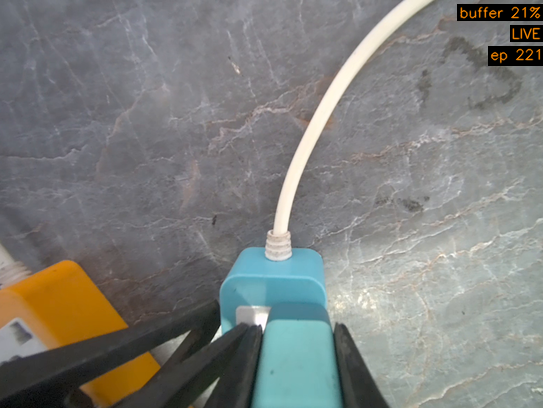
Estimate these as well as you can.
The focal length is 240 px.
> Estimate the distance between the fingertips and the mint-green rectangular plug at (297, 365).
~2.0 cm.
